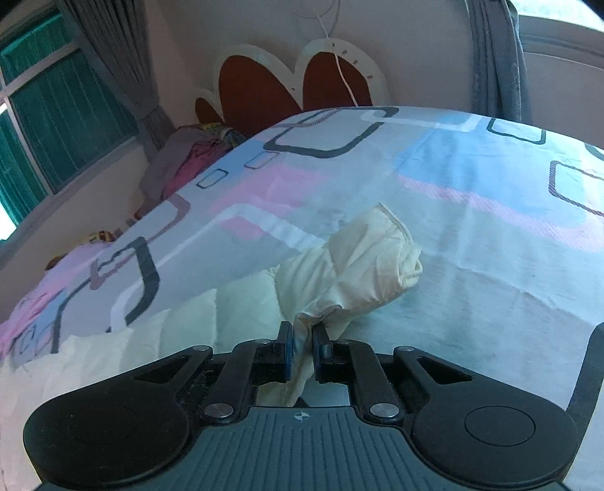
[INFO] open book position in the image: no open book in view
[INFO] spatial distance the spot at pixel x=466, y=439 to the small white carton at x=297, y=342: not in view
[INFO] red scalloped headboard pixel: x=279, y=90
